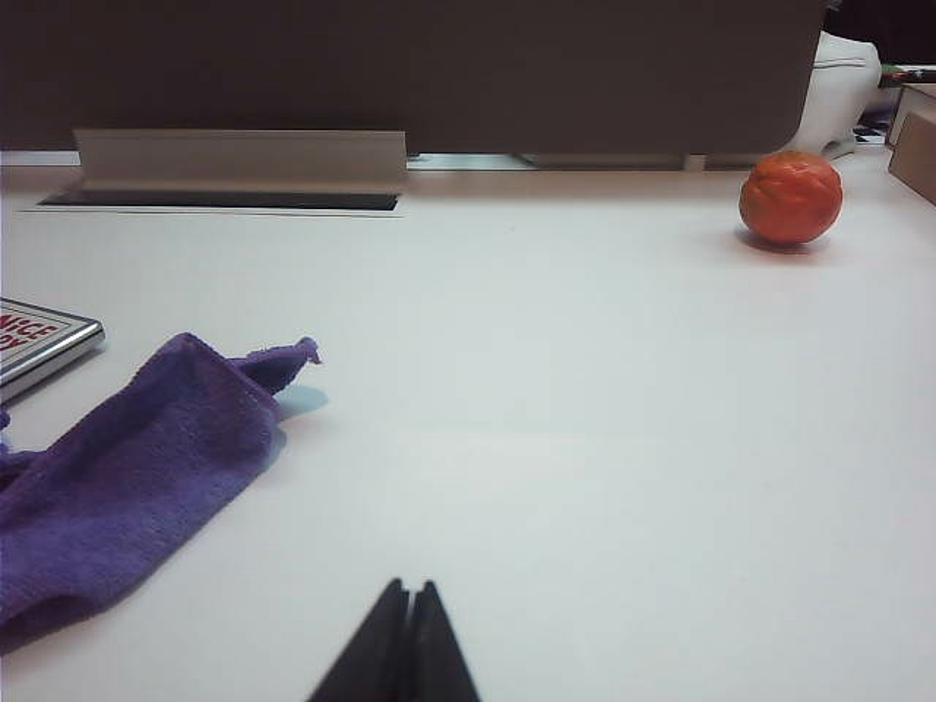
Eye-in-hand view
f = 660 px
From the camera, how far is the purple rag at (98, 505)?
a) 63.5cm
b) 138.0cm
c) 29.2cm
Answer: c
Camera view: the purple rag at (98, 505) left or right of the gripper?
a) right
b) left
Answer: b
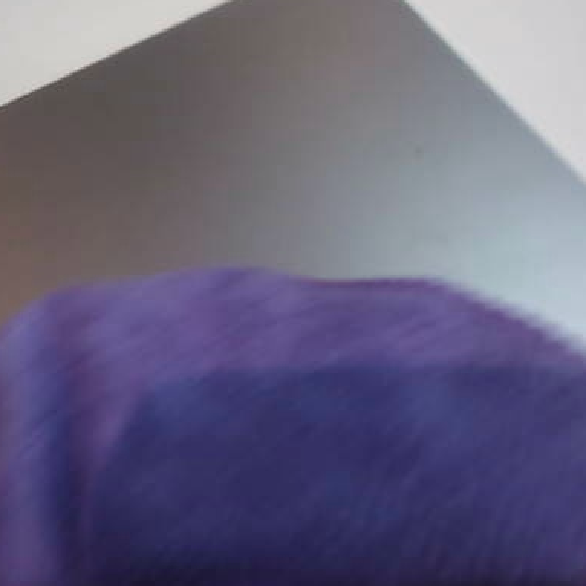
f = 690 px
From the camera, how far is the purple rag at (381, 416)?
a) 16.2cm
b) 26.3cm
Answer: a
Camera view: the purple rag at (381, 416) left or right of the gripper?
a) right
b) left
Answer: a
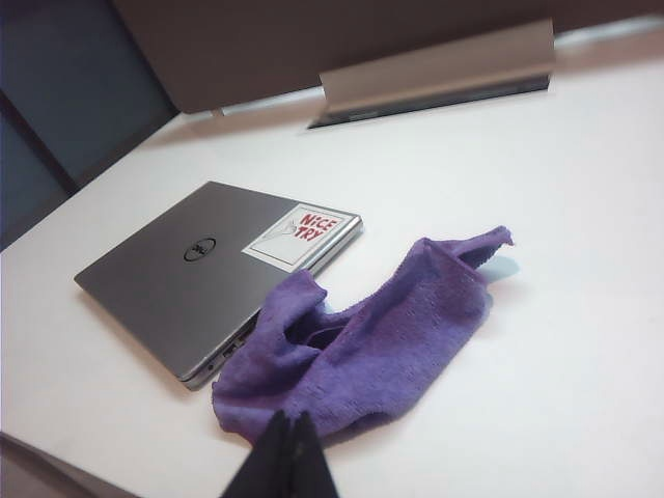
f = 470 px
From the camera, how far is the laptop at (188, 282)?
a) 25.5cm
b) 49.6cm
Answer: b
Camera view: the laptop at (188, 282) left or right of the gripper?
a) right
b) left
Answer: b
